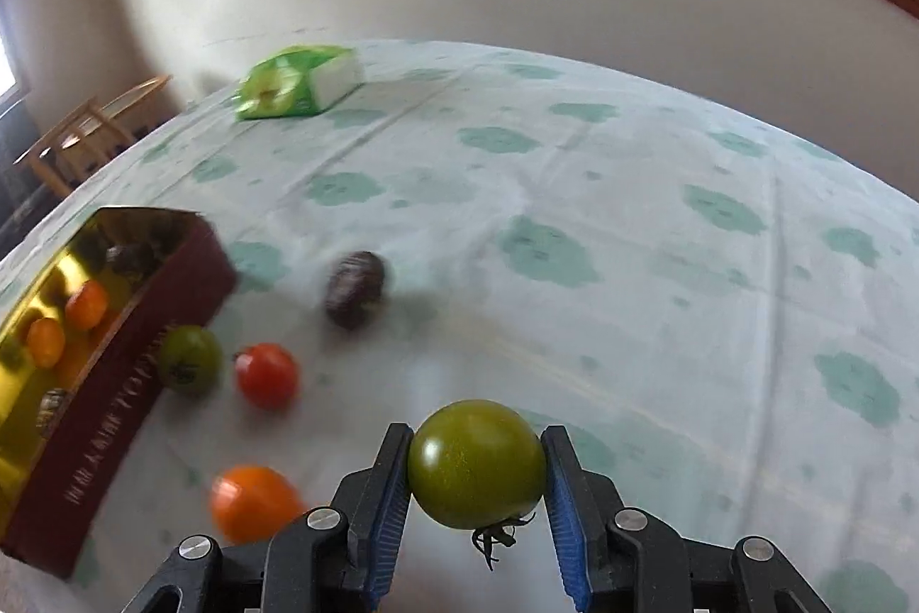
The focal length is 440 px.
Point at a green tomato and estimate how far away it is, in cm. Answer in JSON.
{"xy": [474, 468], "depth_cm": 9.8}
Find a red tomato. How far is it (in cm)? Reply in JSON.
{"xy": [266, 369], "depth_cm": 18.0}
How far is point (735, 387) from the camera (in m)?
0.18
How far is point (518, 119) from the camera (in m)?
0.36
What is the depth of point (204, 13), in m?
1.10
